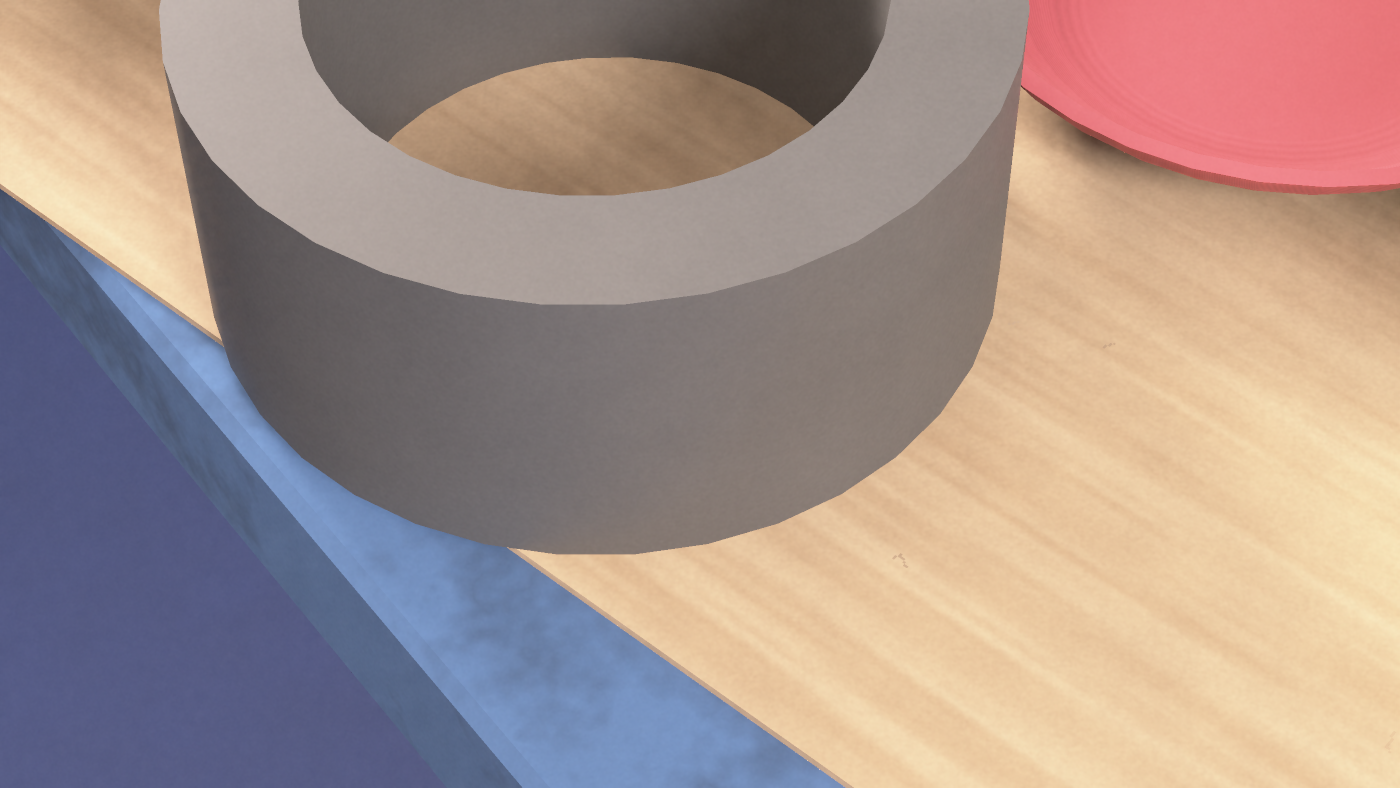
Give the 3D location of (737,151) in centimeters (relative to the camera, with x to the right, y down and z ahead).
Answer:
(0.5, -3.5, 41.1)

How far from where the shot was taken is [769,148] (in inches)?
16.20

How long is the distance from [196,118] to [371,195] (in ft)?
0.086

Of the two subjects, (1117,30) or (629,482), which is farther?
(1117,30)

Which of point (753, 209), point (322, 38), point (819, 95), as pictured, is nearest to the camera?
point (753, 209)

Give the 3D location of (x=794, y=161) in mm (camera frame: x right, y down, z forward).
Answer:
(11, -28, 342)

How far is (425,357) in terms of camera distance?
13.37 inches

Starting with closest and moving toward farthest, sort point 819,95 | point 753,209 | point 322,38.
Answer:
point 753,209
point 322,38
point 819,95

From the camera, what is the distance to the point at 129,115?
41.6 cm

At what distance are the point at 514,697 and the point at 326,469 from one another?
1.70 inches

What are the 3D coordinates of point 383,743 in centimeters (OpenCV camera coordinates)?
(-15.4, 17.1, 137.8)

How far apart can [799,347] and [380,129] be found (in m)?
0.094

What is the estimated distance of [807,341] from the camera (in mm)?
342

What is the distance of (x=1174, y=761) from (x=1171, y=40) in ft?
0.409

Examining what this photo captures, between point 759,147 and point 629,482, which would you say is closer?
point 629,482

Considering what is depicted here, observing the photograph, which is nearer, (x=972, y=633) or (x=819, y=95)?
(x=972, y=633)

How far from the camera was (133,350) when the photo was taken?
1.313 ft

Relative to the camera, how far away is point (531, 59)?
422 millimetres

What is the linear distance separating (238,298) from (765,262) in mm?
73

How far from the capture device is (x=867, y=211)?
0.337m

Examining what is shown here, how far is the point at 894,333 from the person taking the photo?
35.3 cm

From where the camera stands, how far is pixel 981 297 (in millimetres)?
375

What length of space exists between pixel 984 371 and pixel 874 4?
5.2cm
